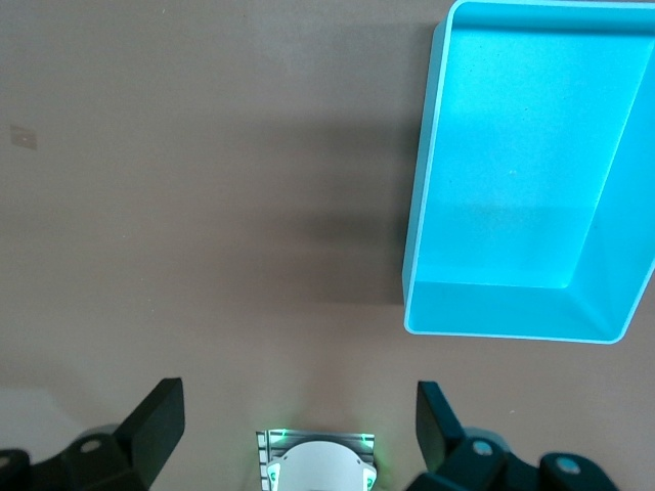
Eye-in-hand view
Estimate the camera's range to point (318,100).
A: 0.429 m
B: 0.607 m
Answer: A
Range to point (177,257)?
A: 0.520 m
B: 0.892 m
Answer: A
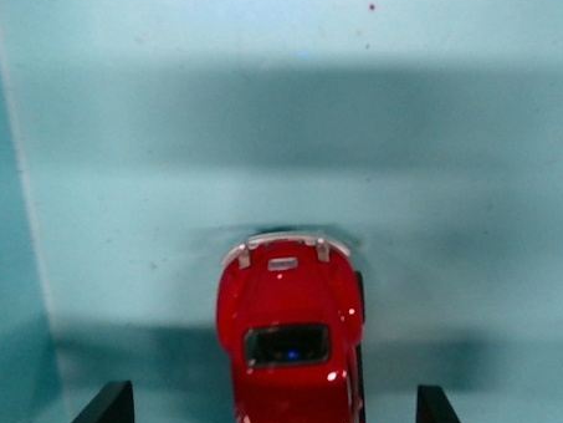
Estimate the camera's range to point (428,6).
A: 0.252 m
B: 0.133 m
C: 0.070 m
Answer: B
Range to point (323,418)?
A: 0.191 m
B: 0.132 m
Answer: B
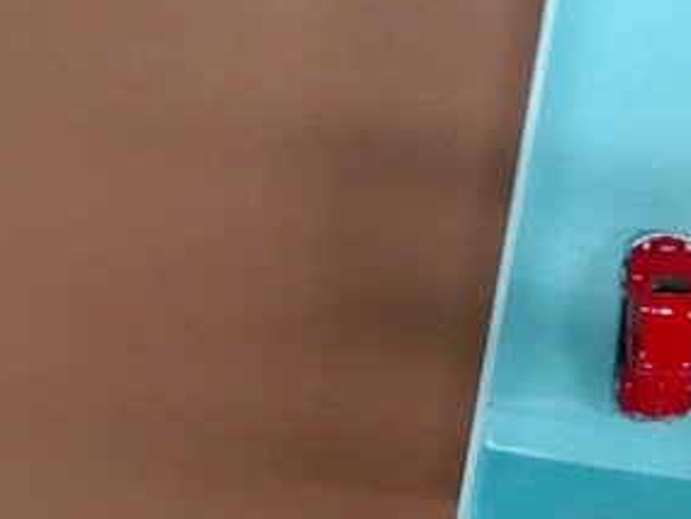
Estimate the camera's range to point (517,98).
A: 0.326 m
B: 0.516 m
Answer: B
Range to point (210,193)?
A: 0.557 m
B: 0.167 m
C: 0.305 m
Answer: A
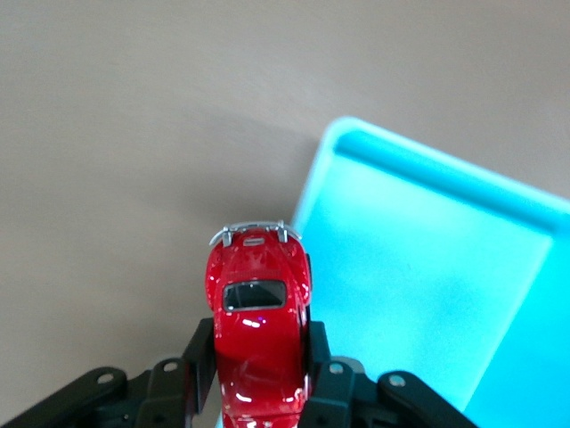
Estimate the camera's range to point (364,365).
A: 0.329 m
B: 0.897 m
C: 1.481 m
D: 0.544 m
Answer: A
Range to point (254,178)?
A: 0.113 m
B: 0.300 m
C: 0.184 m
D: 0.487 m
Answer: B
